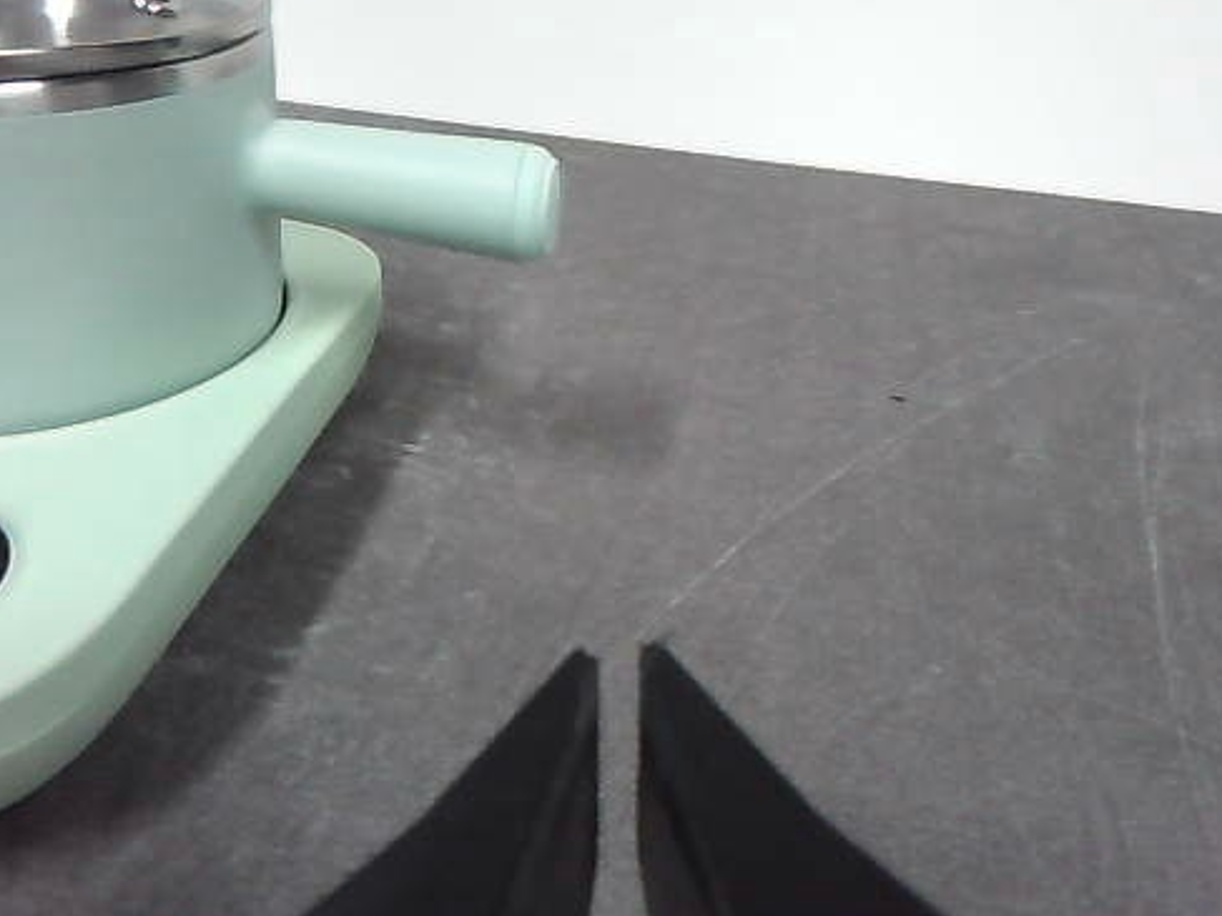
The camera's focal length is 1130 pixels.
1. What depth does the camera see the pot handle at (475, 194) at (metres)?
0.295 m, roughly.
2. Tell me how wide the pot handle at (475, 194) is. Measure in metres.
About 0.028 m.
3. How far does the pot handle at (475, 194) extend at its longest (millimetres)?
It's about 83 mm long.
